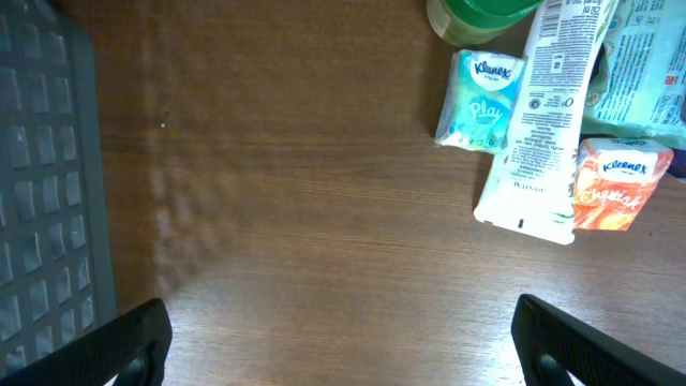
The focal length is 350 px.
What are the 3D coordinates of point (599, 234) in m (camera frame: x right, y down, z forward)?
(0.230, 0.036, 0.310)

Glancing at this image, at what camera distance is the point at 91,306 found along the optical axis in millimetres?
306

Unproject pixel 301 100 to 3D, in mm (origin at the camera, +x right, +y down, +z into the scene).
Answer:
(-38, -82, 306)

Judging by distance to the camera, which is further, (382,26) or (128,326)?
(382,26)

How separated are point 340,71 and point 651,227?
307mm

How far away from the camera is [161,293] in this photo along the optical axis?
0.35 meters

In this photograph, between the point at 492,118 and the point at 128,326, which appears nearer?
the point at 128,326

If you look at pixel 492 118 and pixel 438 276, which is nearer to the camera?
pixel 492 118

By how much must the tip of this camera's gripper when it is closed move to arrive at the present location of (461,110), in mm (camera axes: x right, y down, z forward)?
(91, -98, 172)

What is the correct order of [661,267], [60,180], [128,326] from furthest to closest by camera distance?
1. [661,267]
2. [60,180]
3. [128,326]

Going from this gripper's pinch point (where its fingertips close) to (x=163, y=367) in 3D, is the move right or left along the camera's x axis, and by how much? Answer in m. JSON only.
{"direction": "left", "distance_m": 0.049}

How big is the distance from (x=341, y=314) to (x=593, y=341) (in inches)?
11.54

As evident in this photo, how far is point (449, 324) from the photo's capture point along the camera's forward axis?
33.6 cm

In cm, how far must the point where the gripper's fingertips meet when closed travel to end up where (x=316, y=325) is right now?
27.0

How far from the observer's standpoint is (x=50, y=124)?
25.2 centimetres

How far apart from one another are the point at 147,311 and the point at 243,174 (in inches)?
9.56

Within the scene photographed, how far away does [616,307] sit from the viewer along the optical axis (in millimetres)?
321

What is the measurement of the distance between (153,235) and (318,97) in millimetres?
210

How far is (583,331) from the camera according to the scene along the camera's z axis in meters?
0.07

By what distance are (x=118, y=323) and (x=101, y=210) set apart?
30.8 cm

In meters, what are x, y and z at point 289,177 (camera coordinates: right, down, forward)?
(-0.050, -0.015, 0.319)

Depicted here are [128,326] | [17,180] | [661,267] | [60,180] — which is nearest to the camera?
[128,326]

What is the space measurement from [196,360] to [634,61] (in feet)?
1.53

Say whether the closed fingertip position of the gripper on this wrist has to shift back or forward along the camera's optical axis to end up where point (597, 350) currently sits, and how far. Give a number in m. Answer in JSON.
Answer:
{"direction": "back", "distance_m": 0.029}

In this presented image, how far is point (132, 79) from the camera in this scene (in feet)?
1.02

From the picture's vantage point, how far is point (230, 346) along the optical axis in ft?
1.17

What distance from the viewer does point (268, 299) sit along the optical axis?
1.130 feet
